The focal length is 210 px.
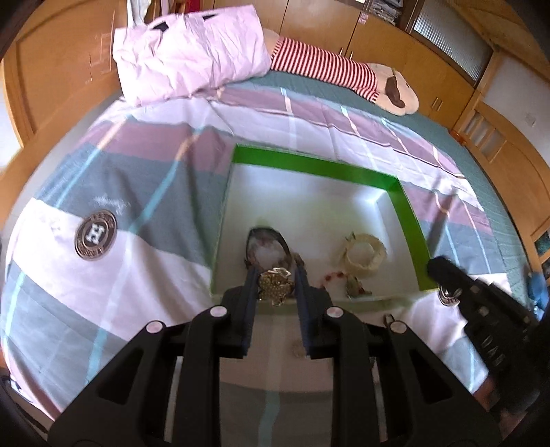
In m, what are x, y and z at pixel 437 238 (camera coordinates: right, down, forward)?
(0.350, 0.042, 0.358)

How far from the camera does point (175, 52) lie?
402 mm

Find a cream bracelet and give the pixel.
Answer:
(364, 254)

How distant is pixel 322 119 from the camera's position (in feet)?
1.79

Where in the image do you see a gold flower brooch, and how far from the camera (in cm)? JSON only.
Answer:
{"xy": [276, 292], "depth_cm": 12.4}

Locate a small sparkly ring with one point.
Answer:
[297,349]

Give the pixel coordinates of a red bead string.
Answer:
(332, 275)

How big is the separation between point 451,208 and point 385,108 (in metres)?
0.60

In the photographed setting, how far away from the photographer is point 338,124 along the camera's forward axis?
0.55 meters

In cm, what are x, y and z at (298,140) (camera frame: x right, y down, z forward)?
(5.3, -17.6, 45.1)

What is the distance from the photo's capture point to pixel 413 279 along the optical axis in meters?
0.26

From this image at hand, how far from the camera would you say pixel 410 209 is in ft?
0.94

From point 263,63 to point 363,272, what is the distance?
29.35 inches

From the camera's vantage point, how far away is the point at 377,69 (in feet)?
2.60

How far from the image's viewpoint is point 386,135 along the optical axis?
0.60 meters

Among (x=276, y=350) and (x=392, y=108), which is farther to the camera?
(x=392, y=108)

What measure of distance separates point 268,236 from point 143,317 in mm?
185

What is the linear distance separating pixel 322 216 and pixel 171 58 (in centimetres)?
58.1

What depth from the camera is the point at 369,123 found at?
61.1 cm

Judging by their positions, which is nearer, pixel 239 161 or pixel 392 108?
pixel 239 161

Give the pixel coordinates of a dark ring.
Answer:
(388, 318)

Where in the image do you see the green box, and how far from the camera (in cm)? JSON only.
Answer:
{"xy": [309, 164], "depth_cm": 30.6}

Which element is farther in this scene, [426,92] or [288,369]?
[426,92]
